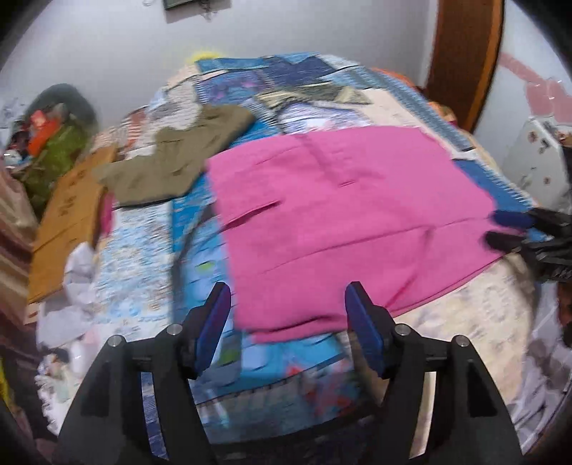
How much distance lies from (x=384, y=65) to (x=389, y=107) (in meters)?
1.78

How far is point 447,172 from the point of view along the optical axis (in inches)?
8.45

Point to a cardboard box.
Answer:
(68,215)

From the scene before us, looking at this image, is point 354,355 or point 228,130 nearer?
point 354,355

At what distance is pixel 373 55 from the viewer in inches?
53.40

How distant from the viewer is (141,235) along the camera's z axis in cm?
27.2

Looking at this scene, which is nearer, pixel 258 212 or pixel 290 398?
pixel 290 398

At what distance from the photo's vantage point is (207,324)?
7.6 centimetres

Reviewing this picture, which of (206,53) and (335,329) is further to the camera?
(206,53)

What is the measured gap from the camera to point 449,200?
0.17 meters

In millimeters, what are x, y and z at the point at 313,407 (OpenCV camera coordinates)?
(13, 91, 85)

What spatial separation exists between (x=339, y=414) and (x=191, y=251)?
180mm

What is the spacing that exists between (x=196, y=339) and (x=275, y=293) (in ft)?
0.19

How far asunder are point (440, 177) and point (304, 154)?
0.16 meters

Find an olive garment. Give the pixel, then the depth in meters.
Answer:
(179, 150), 0.401 meters

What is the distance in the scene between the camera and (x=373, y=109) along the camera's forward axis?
1.239 ft

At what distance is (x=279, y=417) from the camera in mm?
85

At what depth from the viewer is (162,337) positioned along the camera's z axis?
0.06 meters

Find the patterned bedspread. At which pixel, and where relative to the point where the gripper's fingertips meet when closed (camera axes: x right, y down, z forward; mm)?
(200, 250), offset (-76, -17, 52)

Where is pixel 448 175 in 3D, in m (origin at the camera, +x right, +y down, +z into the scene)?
(0.199, -0.068, 0.211)
